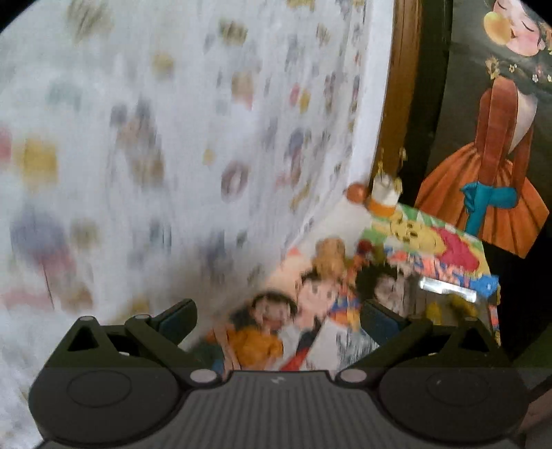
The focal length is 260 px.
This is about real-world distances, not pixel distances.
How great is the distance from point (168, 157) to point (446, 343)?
0.205m

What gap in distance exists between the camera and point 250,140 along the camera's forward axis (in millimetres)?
248

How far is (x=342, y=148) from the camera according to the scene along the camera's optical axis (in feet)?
1.723

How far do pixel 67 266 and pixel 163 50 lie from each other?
166 millimetres

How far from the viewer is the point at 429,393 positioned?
0.148 ft

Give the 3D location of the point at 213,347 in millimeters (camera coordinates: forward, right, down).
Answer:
(346, -95, 161)

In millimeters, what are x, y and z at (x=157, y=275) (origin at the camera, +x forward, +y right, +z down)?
(215, -110, 34)

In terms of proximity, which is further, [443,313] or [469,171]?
[469,171]

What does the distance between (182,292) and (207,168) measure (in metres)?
0.129

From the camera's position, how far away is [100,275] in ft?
0.527

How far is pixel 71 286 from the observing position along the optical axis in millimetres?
140

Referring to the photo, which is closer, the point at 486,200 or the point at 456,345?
the point at 456,345

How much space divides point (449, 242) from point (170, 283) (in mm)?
714

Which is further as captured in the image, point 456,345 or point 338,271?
point 338,271

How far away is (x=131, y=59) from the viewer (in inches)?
4.55

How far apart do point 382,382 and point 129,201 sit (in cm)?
18.6

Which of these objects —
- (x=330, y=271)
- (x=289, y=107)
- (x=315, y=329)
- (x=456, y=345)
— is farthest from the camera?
(x=330, y=271)

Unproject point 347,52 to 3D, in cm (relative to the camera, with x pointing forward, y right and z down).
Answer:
(39.8, 14.0, -37.0)

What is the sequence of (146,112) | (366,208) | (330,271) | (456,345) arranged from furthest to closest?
(366,208) > (330,271) > (146,112) > (456,345)

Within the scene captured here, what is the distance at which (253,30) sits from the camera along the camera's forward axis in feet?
0.612

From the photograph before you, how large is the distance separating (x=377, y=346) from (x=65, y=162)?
1.465ft

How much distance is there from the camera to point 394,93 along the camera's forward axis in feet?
1.931

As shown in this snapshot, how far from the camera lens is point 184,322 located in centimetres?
11.6
